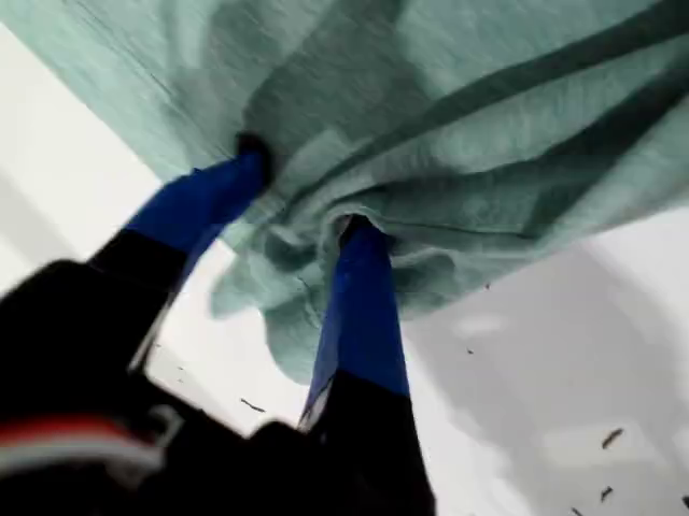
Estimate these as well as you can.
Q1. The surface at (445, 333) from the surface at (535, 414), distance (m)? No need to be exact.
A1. 0.04 m.

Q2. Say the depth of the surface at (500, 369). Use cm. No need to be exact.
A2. 17 cm.

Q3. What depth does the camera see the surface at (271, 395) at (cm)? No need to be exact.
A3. 23 cm.

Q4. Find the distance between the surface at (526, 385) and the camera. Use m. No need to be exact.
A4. 0.17 m.

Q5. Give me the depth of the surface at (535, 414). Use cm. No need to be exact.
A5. 18 cm.

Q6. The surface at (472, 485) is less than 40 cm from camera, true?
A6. Yep.

